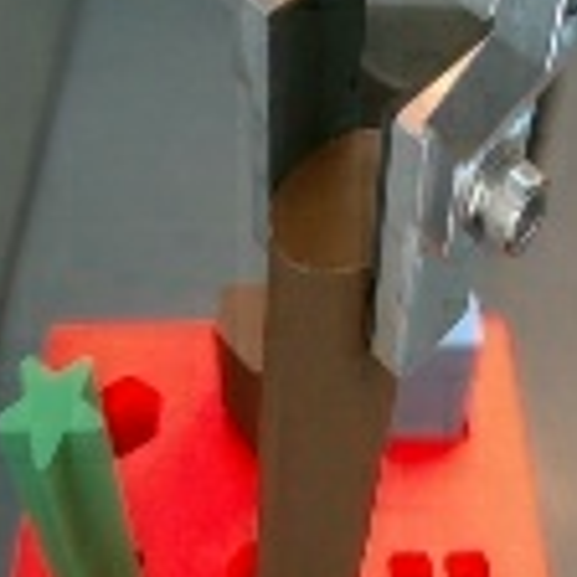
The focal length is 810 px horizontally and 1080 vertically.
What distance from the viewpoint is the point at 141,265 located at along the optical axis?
502 millimetres

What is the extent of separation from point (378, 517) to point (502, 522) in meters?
0.055

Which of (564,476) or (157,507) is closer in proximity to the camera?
(157,507)

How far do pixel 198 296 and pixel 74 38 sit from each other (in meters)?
0.221

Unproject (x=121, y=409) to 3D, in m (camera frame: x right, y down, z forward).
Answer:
(-0.083, 0.046, 0.400)

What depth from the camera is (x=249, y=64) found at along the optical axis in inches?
5.66

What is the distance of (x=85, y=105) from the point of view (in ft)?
1.906

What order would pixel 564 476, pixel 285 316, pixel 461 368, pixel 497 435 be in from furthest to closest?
pixel 564 476 → pixel 497 435 → pixel 461 368 → pixel 285 316

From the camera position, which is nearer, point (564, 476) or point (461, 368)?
point (461, 368)

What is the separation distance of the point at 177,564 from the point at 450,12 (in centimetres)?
37.0

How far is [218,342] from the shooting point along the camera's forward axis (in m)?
0.346

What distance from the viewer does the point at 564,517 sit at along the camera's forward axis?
409mm

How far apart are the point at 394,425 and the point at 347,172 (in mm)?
228

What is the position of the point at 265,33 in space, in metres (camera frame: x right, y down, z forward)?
(-0.004, -0.031, 0.137)

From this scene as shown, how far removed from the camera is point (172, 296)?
1.602ft

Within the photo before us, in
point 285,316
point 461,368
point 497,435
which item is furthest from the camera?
point 497,435

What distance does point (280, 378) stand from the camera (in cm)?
16.0

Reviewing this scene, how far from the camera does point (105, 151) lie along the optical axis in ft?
1.822

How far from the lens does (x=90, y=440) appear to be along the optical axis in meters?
0.257

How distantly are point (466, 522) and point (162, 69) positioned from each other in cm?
36.1

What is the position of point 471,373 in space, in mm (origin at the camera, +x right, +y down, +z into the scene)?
(80, 28, 349)

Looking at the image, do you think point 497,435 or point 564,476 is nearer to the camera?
point 497,435

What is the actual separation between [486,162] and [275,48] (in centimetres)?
4.3
